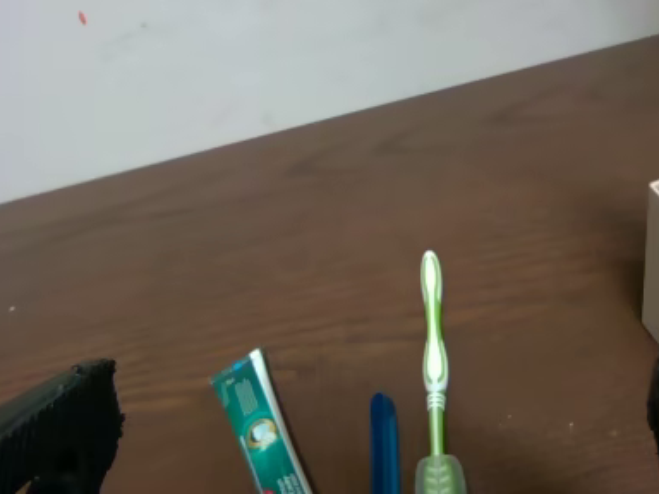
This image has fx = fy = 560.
how much sideways and how much vertical for the gripper to target the toothpaste at column 258, row 434
6 centimeters to the left; 16 centimeters down

How far ahead along the tool axis is the toothpaste at column 258, row 434 from the TCP?
about 12 centimeters

